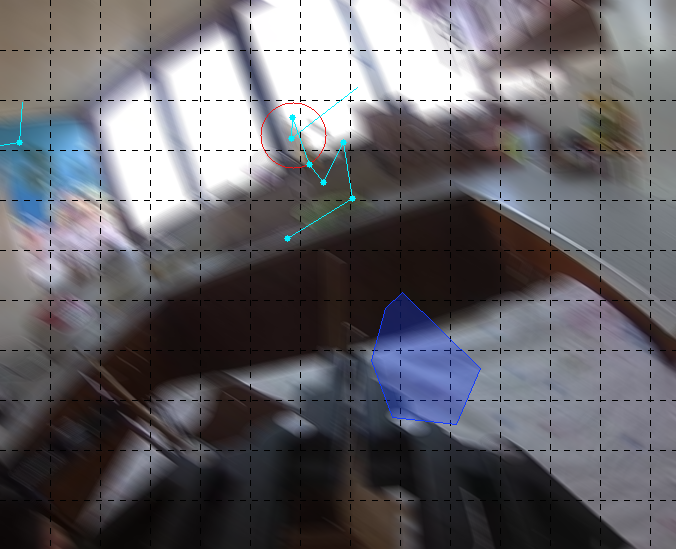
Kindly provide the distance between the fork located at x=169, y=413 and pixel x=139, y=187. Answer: 7.6 feet.
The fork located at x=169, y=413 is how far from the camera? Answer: 0.7 feet.
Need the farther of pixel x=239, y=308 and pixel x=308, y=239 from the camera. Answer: Pixel x=239, y=308.
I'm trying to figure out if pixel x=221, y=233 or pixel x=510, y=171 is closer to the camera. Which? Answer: Pixel x=510, y=171.
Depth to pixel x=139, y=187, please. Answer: 6.4 feet.
